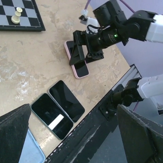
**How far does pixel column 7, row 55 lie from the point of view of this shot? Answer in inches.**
Roughly 17.2 inches

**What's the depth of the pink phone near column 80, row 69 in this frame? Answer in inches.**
Roughly 22.4 inches

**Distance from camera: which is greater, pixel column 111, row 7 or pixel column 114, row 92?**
Pixel column 114, row 92

